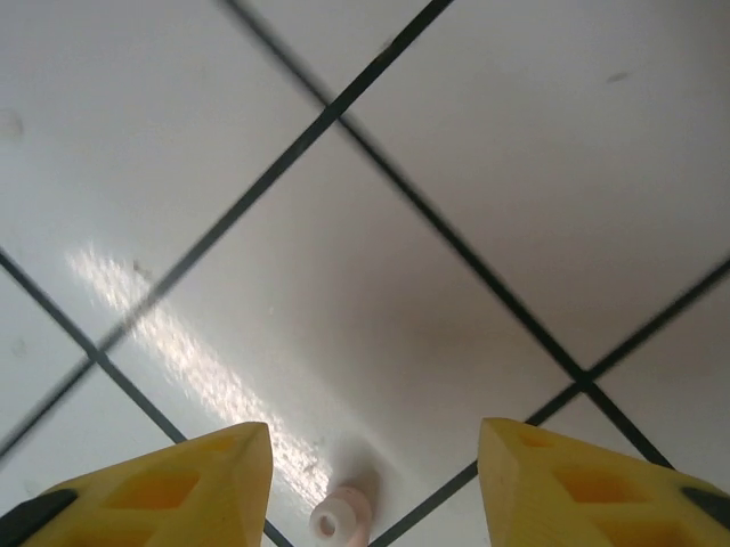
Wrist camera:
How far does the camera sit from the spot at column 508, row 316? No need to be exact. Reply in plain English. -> Maybe 0.12 m.
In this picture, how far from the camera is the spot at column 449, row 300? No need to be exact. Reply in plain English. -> 0.12 m or so.
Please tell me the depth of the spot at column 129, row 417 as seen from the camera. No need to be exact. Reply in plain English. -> Close to 0.14 m.
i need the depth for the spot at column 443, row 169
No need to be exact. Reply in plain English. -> Close to 0.12 m.
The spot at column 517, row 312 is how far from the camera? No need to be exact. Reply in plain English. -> Estimated at 0.12 m.
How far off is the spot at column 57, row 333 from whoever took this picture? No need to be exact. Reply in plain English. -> I'd say 0.13 m.
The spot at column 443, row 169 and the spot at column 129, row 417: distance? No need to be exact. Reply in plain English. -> Straight line: 0.12 m.
